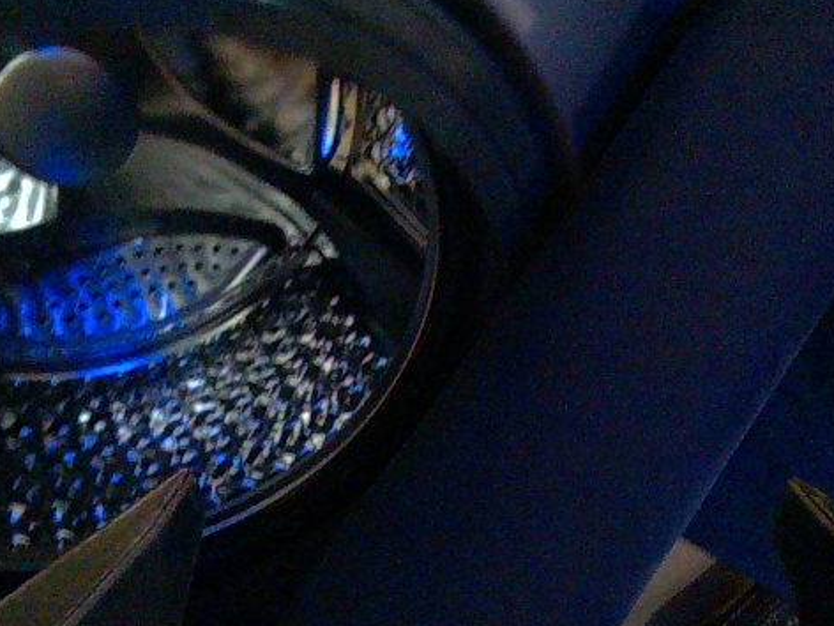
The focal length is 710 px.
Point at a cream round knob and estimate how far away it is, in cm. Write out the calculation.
Position in the image: (60, 110)
Opposite edges: (28, 174), (95, 62)
Size in the image = √((95 - 28)² + (174 - 62)²) = 131 px
Real size ≈ 10.5 cm
Distance from the camera = focal length · real size / size in the image = 710 · 10.5 / 131 = 56.9 cm
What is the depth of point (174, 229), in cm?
66.9
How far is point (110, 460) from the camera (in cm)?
59.3
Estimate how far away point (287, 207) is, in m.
0.716
